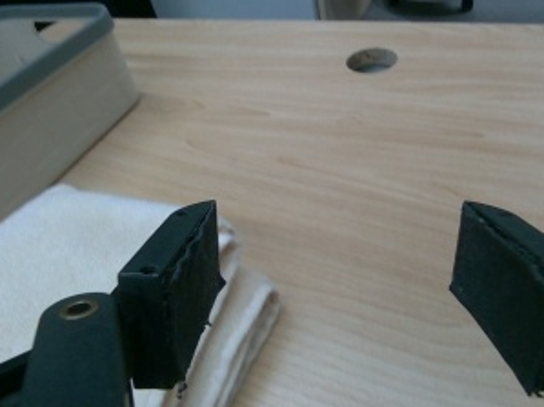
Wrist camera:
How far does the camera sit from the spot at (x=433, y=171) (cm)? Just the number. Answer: 25.9
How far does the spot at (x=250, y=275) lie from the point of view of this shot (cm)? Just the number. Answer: 20.0
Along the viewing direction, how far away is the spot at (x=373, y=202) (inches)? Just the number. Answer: 9.9
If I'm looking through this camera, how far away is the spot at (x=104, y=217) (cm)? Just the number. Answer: 21.3
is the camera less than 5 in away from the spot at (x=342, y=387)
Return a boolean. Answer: False
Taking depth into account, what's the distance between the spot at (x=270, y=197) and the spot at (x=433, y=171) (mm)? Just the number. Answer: 113
